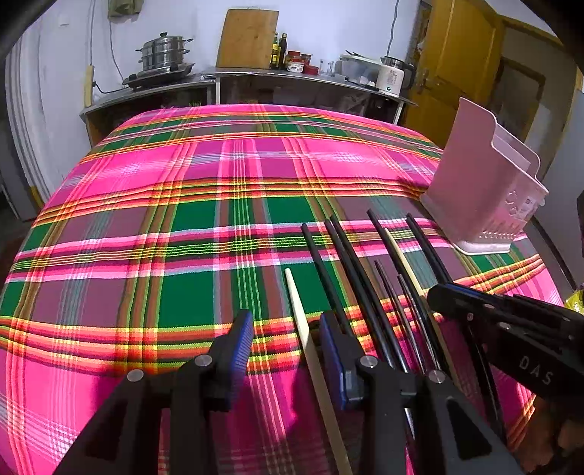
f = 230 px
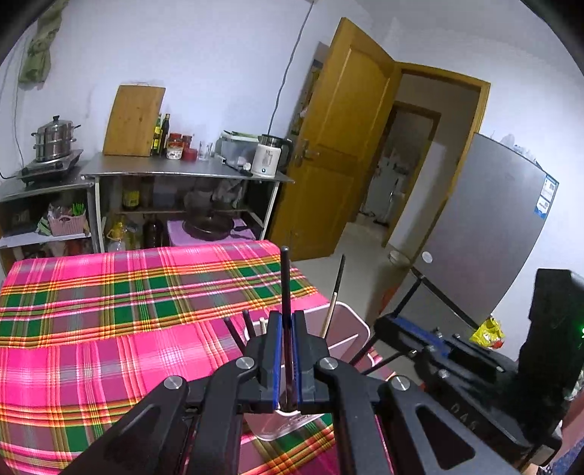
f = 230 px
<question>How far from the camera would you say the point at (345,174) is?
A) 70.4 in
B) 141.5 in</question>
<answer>A</answer>
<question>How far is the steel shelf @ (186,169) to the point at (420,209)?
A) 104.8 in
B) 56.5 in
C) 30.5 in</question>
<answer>A</answer>
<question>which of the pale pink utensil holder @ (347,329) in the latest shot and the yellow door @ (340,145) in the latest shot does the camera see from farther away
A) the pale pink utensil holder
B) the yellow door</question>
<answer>B</answer>
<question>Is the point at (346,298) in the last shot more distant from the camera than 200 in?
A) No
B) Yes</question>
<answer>A</answer>
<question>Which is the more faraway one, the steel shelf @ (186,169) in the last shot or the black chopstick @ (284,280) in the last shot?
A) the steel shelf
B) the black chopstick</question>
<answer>A</answer>
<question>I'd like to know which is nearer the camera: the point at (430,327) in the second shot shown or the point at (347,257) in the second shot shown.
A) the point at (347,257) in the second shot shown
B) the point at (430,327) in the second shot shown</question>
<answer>B</answer>
